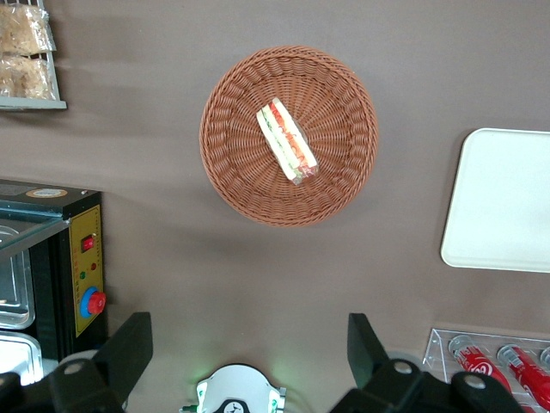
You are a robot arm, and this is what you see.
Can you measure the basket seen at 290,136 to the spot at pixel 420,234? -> That's roughly 33.2 centimeters.
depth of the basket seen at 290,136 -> It's about 50.9 centimeters away.
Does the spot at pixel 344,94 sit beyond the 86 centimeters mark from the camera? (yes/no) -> no
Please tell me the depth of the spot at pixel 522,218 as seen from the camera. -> I'd estimate 62.6 centimeters.
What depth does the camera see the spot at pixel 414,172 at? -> Its depth is about 61.2 centimeters.
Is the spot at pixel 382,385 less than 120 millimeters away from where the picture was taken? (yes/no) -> yes
